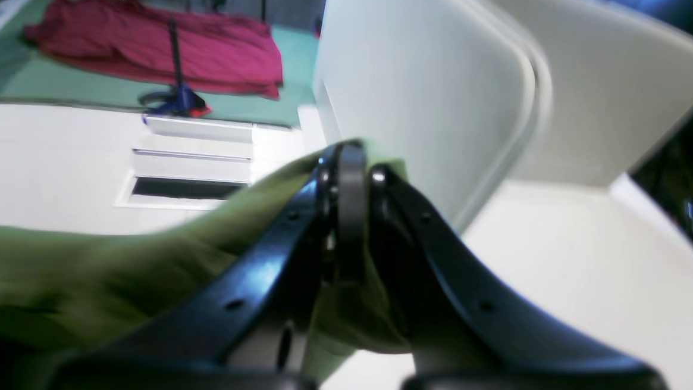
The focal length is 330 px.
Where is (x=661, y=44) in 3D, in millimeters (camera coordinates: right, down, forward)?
(609, -291, 595)

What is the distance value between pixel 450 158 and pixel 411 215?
1.035 feet

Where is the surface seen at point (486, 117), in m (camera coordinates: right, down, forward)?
(0.141, -0.078, 0.322)

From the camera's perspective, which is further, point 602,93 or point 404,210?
point 602,93

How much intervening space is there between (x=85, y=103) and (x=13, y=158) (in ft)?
0.63

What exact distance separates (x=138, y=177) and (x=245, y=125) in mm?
263

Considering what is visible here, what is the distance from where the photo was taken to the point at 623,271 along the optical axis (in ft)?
2.52

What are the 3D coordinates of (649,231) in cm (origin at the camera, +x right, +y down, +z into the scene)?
(87.8, 10.5, 90.7)

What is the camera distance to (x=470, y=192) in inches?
13.57

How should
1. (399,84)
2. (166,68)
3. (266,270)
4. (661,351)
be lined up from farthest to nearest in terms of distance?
(166,68) → (661,351) → (399,84) → (266,270)

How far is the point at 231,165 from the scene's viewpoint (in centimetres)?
70.6

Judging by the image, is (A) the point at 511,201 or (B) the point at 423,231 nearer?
(B) the point at 423,231

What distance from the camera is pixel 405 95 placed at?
1.509 ft

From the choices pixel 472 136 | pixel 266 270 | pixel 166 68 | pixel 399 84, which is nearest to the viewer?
pixel 266 270

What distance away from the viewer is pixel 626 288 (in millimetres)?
734

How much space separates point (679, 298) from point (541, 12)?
76.4 centimetres

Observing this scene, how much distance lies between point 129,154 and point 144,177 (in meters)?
0.07

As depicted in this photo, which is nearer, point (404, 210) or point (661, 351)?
point (404, 210)

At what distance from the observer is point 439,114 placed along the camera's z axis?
0.39 m

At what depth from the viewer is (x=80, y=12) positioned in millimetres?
953

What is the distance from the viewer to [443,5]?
1.222 ft

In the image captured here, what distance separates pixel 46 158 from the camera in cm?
61.1

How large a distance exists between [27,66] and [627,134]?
143.1 cm
